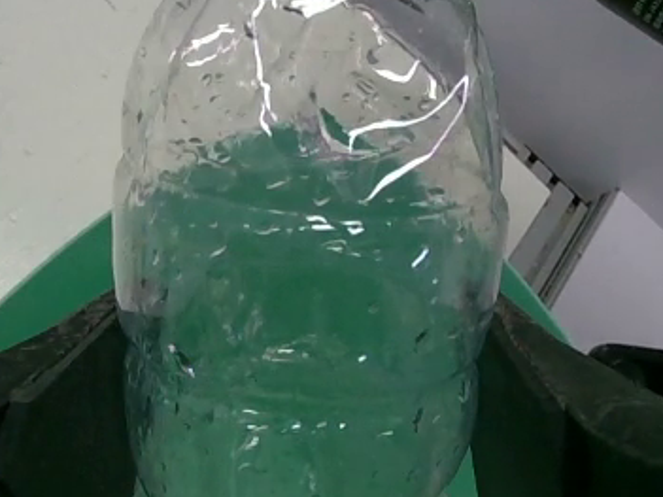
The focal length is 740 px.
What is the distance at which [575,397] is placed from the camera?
0.087 metres

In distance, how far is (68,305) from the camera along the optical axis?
212 mm

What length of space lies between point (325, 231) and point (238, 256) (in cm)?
1.3

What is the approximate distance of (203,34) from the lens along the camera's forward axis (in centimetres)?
10.6

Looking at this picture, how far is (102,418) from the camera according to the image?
0.376ft

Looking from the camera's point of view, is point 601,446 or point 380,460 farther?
point 380,460

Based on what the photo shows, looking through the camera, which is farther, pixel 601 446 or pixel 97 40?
pixel 97 40

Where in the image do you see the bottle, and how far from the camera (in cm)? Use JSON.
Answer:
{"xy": [303, 263], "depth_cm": 10.5}

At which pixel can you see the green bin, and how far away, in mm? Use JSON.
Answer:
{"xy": [67, 288], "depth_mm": 211}

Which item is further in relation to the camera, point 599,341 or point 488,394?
point 599,341

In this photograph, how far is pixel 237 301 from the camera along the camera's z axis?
10.7 cm

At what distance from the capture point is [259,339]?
0.108 m

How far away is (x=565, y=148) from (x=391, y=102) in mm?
663

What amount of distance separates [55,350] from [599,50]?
62.7 cm

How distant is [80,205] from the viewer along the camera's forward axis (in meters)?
0.485

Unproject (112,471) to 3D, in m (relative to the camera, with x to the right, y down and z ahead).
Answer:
(-0.035, 0.035, 0.120)

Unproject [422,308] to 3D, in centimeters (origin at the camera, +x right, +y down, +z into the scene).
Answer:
(1.3, 0.9, 11.1)

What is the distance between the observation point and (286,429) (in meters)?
0.110

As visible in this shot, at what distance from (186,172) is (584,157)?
0.676m
